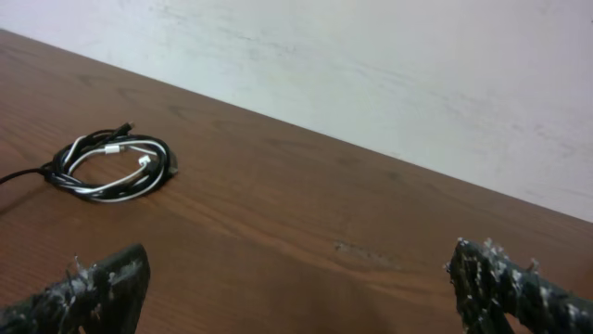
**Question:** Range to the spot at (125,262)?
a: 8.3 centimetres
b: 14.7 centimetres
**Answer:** a

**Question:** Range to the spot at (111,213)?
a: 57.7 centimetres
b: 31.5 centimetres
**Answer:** b

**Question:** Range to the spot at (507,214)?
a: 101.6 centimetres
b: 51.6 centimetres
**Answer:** b

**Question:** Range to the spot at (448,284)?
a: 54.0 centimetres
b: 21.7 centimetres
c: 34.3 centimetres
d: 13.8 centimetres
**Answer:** c

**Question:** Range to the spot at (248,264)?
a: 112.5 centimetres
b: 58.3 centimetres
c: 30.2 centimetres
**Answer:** c

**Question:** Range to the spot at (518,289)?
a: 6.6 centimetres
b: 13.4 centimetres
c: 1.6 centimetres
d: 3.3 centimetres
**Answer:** a

